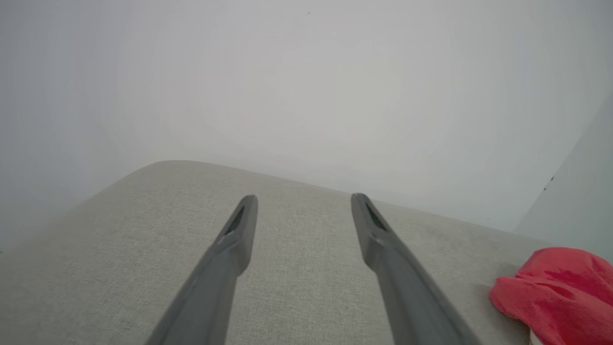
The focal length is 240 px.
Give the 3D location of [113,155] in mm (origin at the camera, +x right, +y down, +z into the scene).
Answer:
(-521, -31, 624)

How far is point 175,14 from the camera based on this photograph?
1.570 feet

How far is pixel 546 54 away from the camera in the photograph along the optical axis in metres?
0.53

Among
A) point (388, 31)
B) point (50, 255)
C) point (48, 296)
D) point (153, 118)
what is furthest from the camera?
point (153, 118)

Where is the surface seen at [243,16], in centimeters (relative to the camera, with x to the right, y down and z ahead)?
(-13.0, -31.4, 48.3)

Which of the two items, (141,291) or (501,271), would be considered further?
(501,271)

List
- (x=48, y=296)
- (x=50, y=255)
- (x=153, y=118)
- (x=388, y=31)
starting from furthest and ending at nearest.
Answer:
(x=153, y=118) > (x=388, y=31) > (x=50, y=255) > (x=48, y=296)

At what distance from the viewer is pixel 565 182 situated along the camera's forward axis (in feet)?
2.13

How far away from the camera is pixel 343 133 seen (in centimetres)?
60.4

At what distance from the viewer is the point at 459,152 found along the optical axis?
24.94 inches

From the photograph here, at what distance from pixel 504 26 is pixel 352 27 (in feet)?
1.13

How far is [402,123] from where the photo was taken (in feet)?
1.96

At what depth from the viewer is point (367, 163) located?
642mm

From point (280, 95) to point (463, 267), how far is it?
1.574 ft

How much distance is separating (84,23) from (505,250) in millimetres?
941

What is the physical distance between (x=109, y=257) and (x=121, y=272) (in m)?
0.03

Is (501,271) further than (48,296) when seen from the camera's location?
Yes

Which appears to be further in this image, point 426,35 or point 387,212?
point 426,35

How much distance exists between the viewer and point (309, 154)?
626mm

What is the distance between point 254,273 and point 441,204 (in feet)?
2.12

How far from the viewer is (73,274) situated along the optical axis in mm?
219

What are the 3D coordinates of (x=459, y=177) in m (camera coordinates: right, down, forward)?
(0.441, 0.031, 0.666)

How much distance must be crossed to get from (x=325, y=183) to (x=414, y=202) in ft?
0.91
